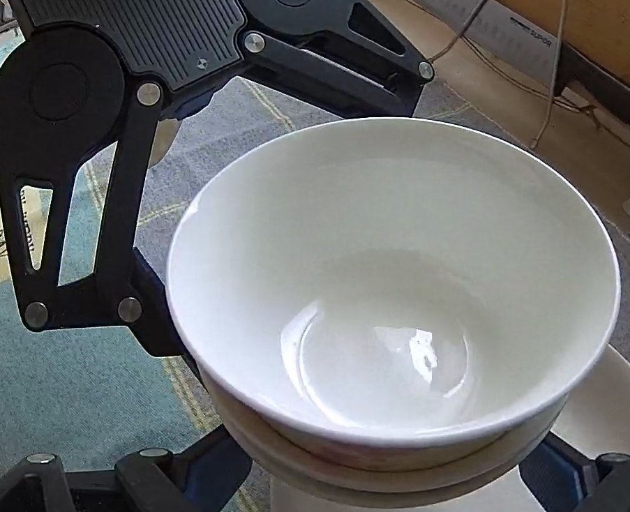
**Question:** Estimate how far from the lens the spot at (490, 370) is.
**Answer:** Depth: 0.128 meters.

**Question:** Straight-line distance, the spot at (398, 400) to the spot at (377, 90)?
**Answer:** I'd say 0.105 meters.

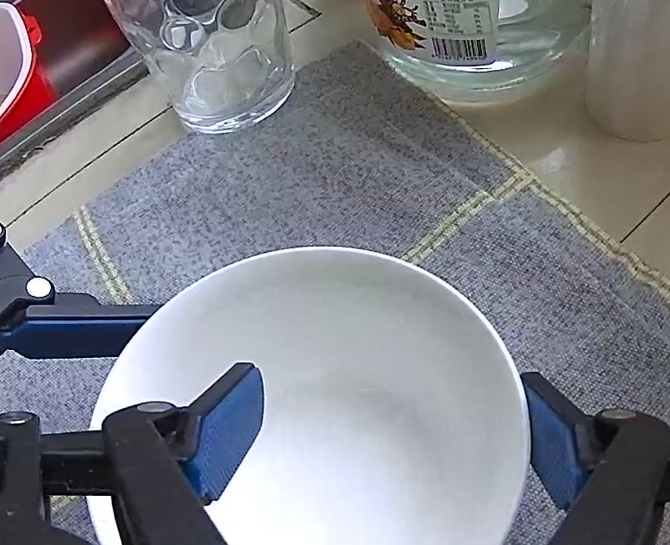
**Question:** Estimate how far from the lens the spot at (546, 320) is.
**Answer:** Depth: 0.206 meters.

**Question:** Straight-line distance, the spot at (250, 139) to the spot at (552, 335)?
**Answer:** I'd say 0.156 meters.

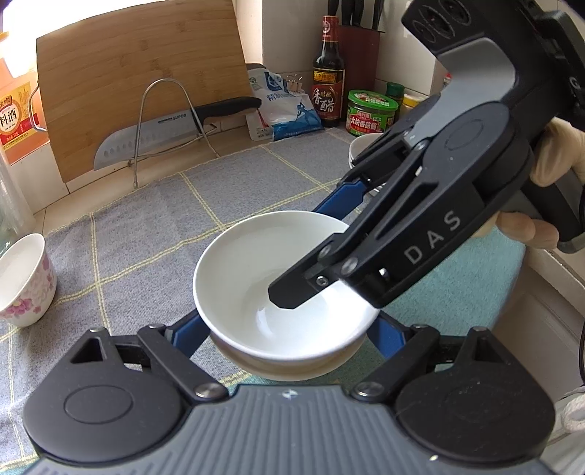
**Question:** Estimate how far from the lens the spot at (131, 250) is.
**Answer:** Depth: 0.268 meters.

**Question:** Straight-line distance, the spot at (124, 83) to the spot at (488, 76)?
**Answer:** I'd say 0.429 meters.

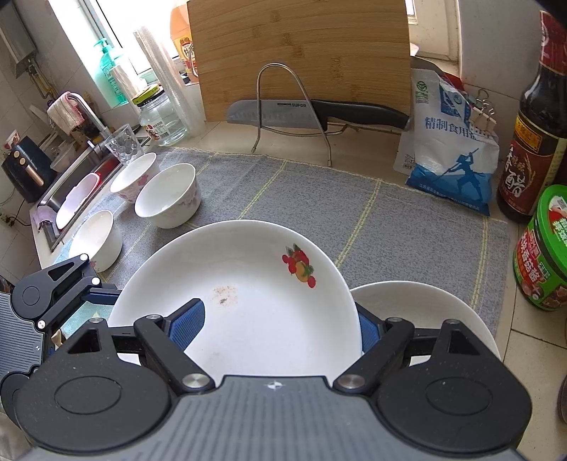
**Question:** Estimate how far from the lens the spot at (216, 328) is.
**Answer:** Depth: 0.158 meters.

**Question:** Straight-line distance, the spot at (436, 75) to the spot at (73, 94)?
**Answer:** I'd say 0.932 meters.

